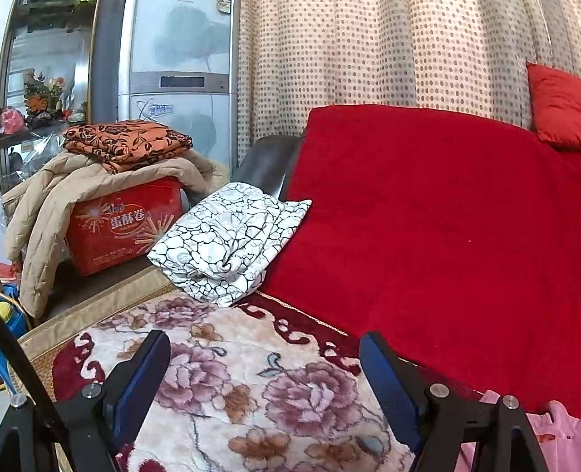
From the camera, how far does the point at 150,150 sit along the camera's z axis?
20.20 inches

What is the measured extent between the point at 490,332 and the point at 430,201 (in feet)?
0.902

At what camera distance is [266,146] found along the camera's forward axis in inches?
39.14

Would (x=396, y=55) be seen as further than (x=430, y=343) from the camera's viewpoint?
Yes

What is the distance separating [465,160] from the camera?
1.573 ft

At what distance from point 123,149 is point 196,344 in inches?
15.28

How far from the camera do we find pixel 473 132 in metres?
0.484

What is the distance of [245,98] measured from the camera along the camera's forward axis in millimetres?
1060

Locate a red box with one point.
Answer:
(124, 228)

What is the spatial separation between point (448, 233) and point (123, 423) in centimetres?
54.0

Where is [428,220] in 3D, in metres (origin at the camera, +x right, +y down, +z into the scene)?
(0.269, -0.034, 0.495)

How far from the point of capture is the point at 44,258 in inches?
14.62

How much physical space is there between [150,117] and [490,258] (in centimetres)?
107.1

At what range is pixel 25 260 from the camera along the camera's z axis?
1.217 feet

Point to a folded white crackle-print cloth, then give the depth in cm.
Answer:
(228, 242), 57.2 cm

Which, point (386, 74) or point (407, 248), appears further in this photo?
point (386, 74)

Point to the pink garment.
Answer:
(572, 454)

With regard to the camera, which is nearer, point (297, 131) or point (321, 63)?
point (321, 63)

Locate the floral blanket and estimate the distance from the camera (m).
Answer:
(245,400), 0.317 m

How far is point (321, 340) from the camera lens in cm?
45.7

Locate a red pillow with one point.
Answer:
(577, 114)

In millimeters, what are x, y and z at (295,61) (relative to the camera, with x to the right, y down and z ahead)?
(35, -658, 897)
